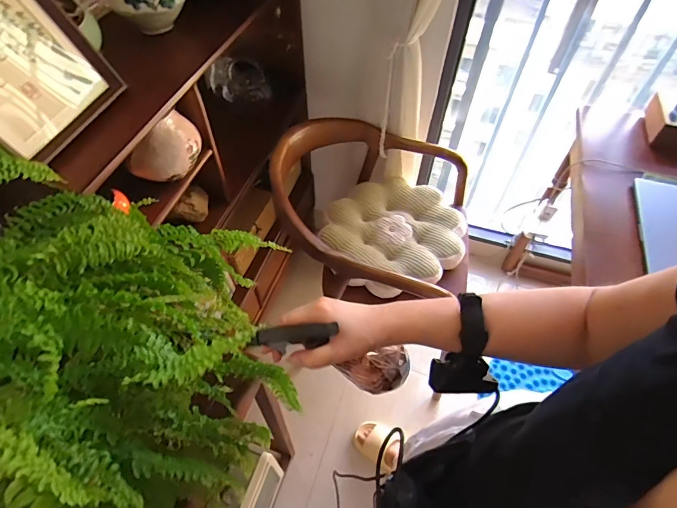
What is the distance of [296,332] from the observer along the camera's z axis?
15.48 inches

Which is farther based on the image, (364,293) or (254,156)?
(254,156)

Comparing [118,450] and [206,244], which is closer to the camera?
[118,450]

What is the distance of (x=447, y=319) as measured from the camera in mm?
420

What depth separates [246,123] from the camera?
124.7 centimetres

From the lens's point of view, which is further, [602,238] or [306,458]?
[306,458]

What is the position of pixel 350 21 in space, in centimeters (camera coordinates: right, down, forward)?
(3.2, -60.3, 105.3)

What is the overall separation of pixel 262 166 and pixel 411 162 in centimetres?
46.8

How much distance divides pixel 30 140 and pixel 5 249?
0.23m

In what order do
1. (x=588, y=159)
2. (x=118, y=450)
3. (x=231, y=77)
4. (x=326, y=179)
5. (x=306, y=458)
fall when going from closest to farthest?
(x=118, y=450)
(x=588, y=159)
(x=231, y=77)
(x=306, y=458)
(x=326, y=179)

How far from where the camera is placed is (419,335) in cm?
42.5

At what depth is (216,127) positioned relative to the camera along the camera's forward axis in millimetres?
1234

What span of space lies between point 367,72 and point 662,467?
3.737 feet

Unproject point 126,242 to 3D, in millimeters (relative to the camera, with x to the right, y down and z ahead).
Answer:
(-240, -13, 461)

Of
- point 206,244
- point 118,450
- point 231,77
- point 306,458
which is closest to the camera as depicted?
point 118,450

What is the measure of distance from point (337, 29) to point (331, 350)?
97.5cm

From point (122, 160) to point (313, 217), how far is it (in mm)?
1017

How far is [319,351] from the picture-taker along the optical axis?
40.5cm

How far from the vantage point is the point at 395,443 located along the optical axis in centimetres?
127.5

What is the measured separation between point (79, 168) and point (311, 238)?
461 millimetres

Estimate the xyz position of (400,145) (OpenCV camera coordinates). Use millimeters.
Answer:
(181, -319, 1196)

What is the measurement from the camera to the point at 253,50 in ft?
3.50

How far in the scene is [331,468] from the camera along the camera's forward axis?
128.3cm
